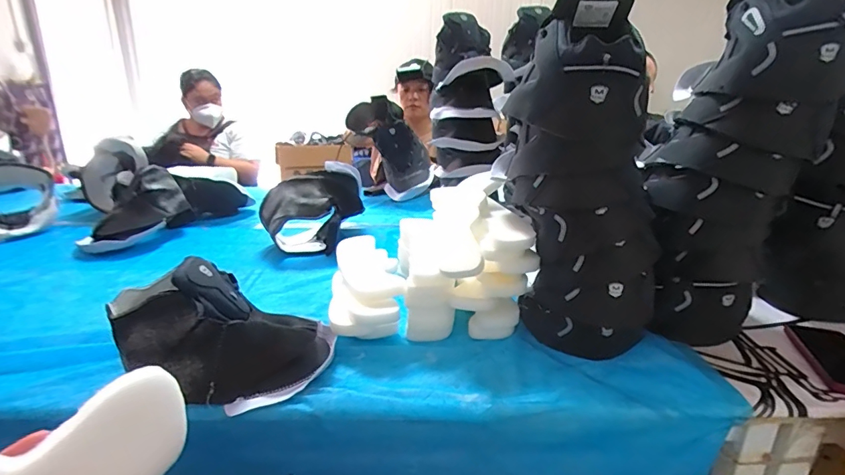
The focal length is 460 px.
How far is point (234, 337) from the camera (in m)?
0.527
